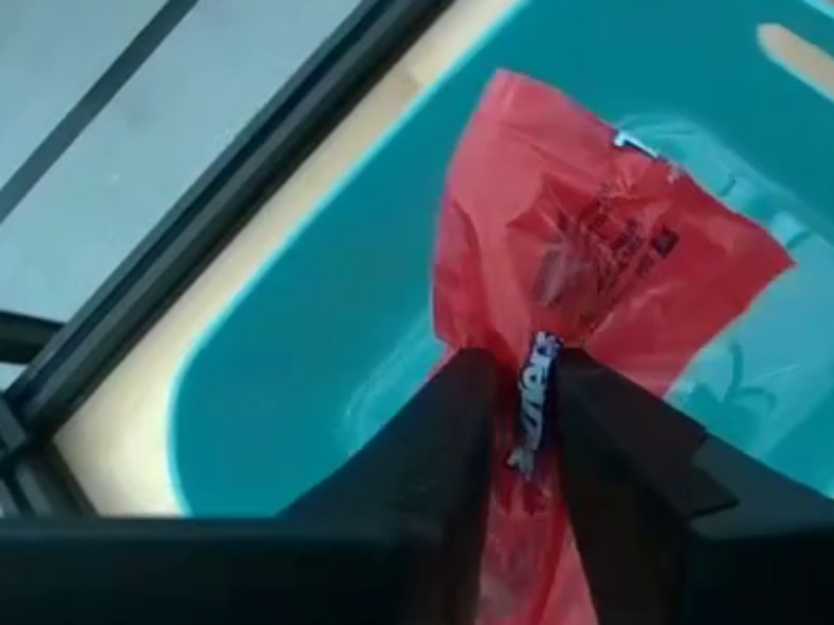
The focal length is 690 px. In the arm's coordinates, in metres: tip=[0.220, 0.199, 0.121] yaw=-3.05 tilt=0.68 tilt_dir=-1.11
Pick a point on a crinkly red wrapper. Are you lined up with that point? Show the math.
Crinkly red wrapper: at (600, 256)
Going straight down, the gripper lands at: (531, 383)
Error right in the image ≈ 0.012 m
Error up in the image ≈ 0.019 m
Image right, in the arm's axes = (cos(yaw), sin(yaw)) = (cos(-3.05), sin(-3.05)) = (-0.996, -0.091)
Image up, in the arm's axes = (-sin(yaw), cos(yaw)) = (0.091, -0.996)
Move = error right · image right + error up · image up = 0.012 · (-0.996, -0.091) + 0.019 · (0.091, -0.996) = (-0.010, -0.020) m
New position = tip + move = (0.220, 0.199) + (-0.010, -0.020) = (0.210, 0.179) m
Length of the move = √((-0.010)² + (-0.020)²) = 0.022 m
Lined up (within 0.02 m)? 0.022 ≥ 0.02, so no
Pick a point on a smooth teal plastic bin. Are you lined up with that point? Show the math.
Smooth teal plastic bin: at (315, 332)
Going straight down, the gripper lands at: (531, 383)
Error right in the image ≈ -0.087 m
Error up in the image ≈ 0.028 m
Image right, in the arm's axes = (cos(yaw), sin(yaw)) = (cos(-3.05), sin(-3.05)) = (-0.996, -0.091)
Image up, in the arm's axes = (-sin(yaw), cos(yaw)) = (0.091, -0.996)
Move = error right · image right + error up · image up = -0.087 · (-0.996, -0.091) + 0.028 · (0.091, -0.996) = (0.089, -0.020) m
New position = tip + move = (0.220, 0.199) + (0.089, -0.020) = (0.309, 0.179) m
Length of the move = √(0.089² + (-0.020)²) = 0.091 m
Lined up (within 0.02 m)? 0.091 ≥ 0.02, so no
